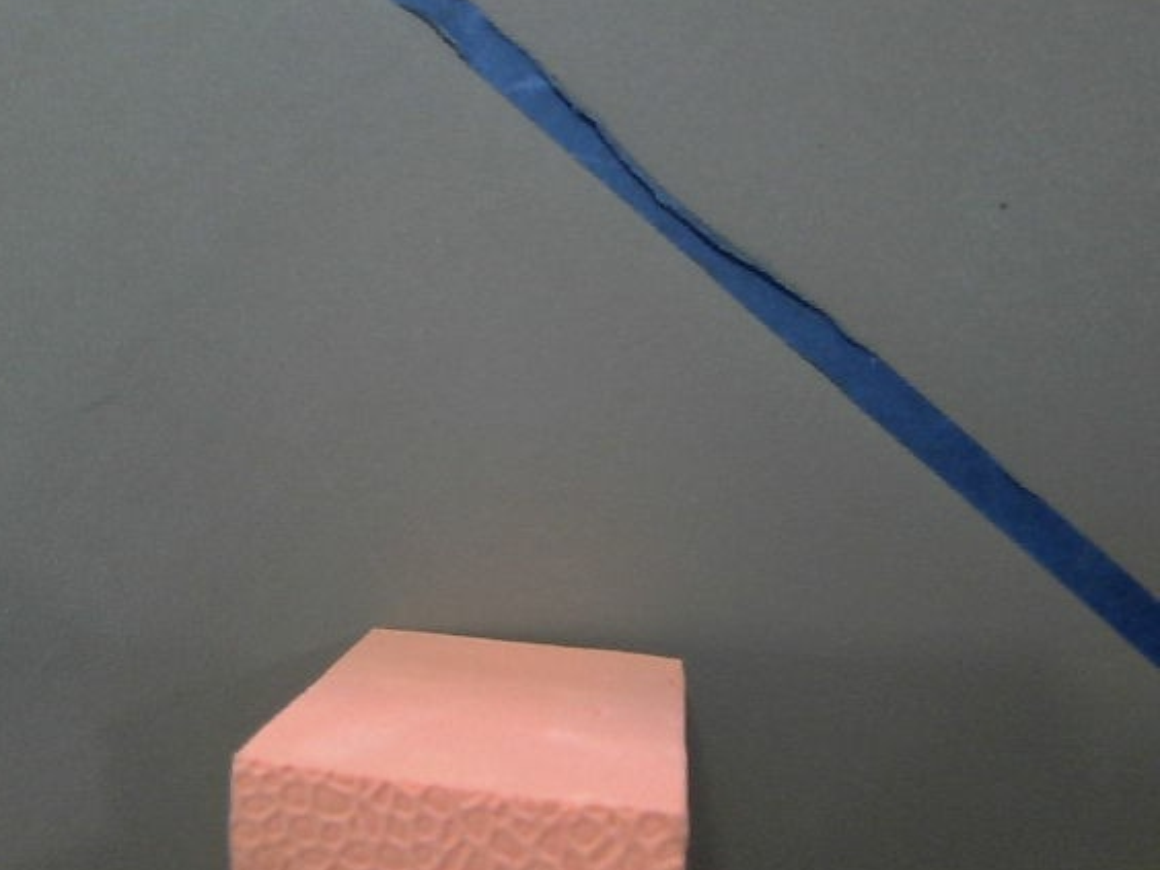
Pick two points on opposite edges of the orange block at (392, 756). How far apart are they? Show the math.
Physical size ≈ 6.2 cm
Edges: (235, 756), (683, 756)
Size in pixels = 683 - 235 = 448 px
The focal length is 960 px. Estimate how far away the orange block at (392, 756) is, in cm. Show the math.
Depth = focal length × physical size / size in pixels = 960 × 6.2 / 448 = 13.3 cm
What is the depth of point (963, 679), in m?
0.18
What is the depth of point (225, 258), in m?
0.19
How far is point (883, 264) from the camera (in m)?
0.19
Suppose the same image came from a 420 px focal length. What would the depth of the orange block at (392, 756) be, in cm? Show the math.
Depth = focal length × physical size / size in pixels = 420 × 6.2 / 448 = 5.8 cm
